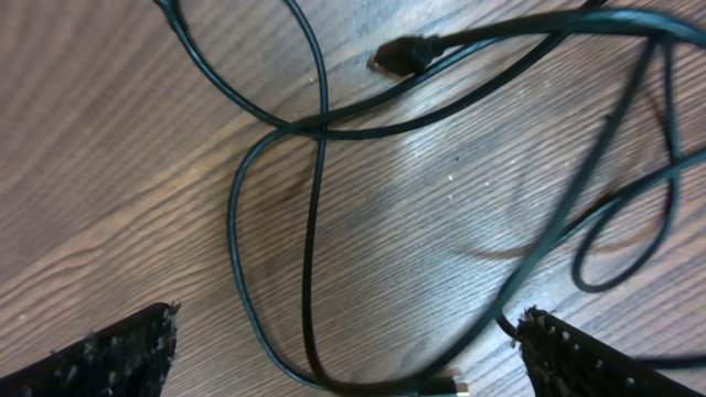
1. Do you know how wide the small plug seen at column 403, row 56 is, in cm?
1.7 centimetres
2. Guess the length of the small plug seen at column 403, row 56. Give it in cm.
3.2 centimetres
3. What depth would a depth sensor at the camera report for the small plug seen at column 403, row 56, in cm?
17.4 centimetres
